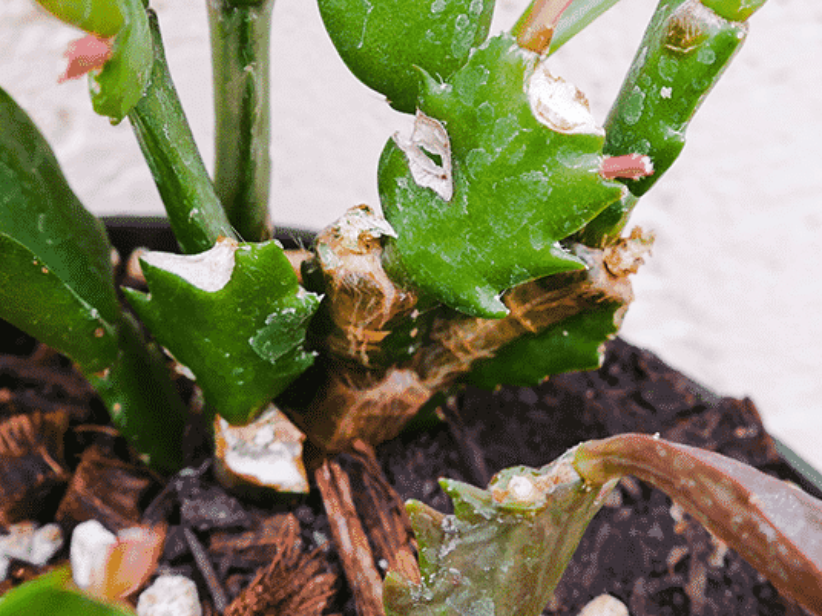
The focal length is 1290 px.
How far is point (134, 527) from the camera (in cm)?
17.1
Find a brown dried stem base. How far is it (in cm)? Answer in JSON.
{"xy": [447, 342], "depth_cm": 16.1}
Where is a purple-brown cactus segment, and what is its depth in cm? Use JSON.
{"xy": [792, 544], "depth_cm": 11.1}
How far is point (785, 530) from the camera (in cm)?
11.1
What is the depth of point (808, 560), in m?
0.110
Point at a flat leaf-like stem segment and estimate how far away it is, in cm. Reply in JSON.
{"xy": [60, 276], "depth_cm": 15.7}
